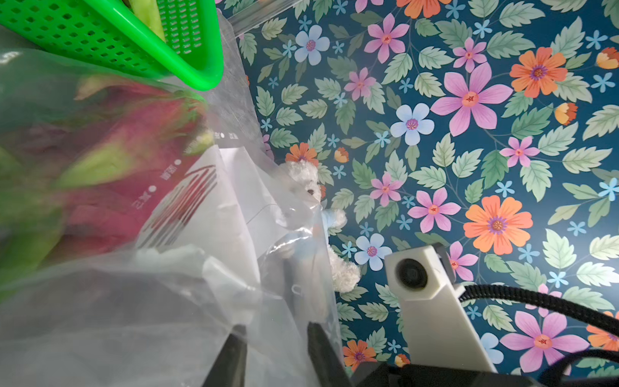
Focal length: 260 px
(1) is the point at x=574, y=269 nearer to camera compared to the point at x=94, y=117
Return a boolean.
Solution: False
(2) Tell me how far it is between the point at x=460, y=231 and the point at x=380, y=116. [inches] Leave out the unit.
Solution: 12.2
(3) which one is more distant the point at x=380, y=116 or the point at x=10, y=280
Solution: point at x=380, y=116
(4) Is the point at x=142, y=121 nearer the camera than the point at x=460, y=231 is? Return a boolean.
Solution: True
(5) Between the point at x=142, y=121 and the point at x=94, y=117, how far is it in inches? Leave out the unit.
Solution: 1.2
